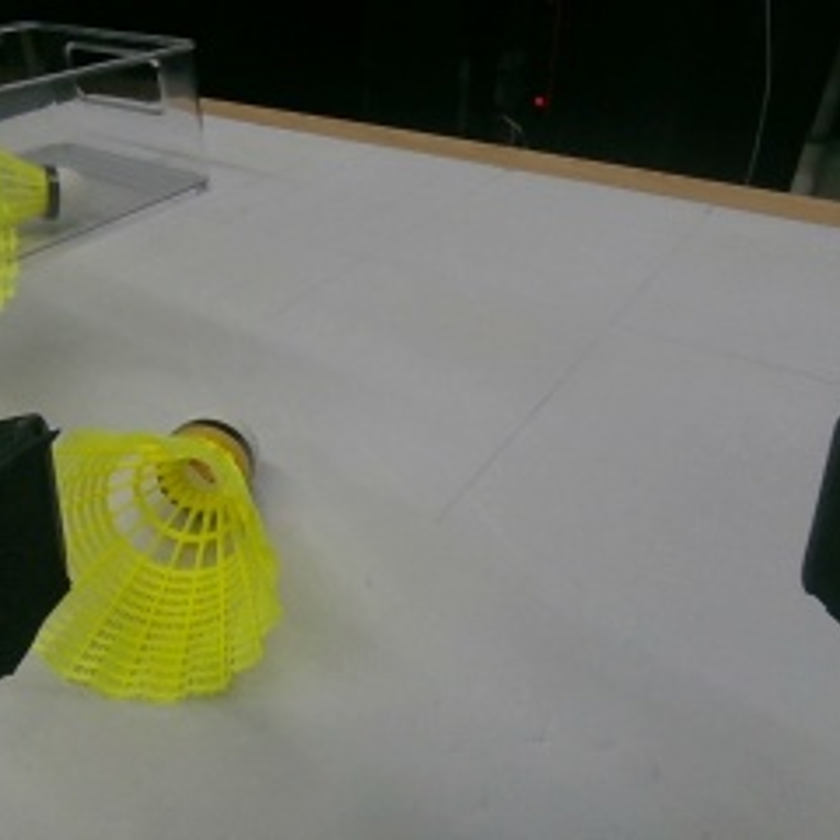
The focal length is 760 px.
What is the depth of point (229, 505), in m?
0.19
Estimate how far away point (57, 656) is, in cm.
17.4
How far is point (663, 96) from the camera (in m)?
1.48
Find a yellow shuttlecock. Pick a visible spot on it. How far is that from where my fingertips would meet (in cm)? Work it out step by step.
Where the fingertips would meet: pixel (429, 464), depth ~ 11.2 cm
Yellow shuttlecock: pixel (162, 621), depth ~ 18.3 cm
Forward = object depth - fingertip depth = 18.3 - 11.2 = 7.1 cm
Right of the fingertips ~ -5.9 cm
Down from the fingertips ~ 4.2 cm
Distance = sqrt(forward**2 + right**2 + down**2) = sqrt(7.1**2 + (-5.9)**2 + 4.2**2) = 10.1 cm
